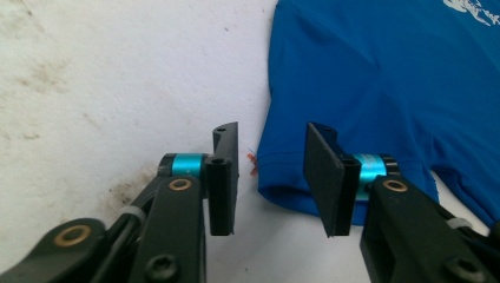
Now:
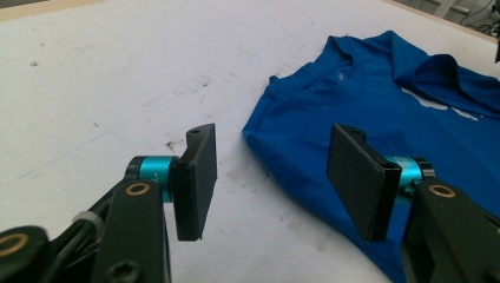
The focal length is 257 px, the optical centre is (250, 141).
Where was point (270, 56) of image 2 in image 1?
out of view
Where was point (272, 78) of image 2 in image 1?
out of view
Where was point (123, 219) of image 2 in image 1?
on the gripper
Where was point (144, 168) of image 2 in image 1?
on the gripper
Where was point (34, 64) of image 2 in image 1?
out of view
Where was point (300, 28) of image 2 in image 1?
out of view
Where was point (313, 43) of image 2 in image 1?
out of view
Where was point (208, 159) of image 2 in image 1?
on the gripper
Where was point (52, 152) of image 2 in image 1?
out of view
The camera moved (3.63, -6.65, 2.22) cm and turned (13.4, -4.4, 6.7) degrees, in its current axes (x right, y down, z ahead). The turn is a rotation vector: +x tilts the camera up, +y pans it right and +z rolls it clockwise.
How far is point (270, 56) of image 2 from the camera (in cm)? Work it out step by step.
In image 1: out of view, so can't triangulate
Depth by eye ≈ 28.5 cm
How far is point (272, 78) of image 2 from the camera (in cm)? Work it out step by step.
In image 1: out of view, so can't triangulate
Depth by eye ≈ 23.6 cm
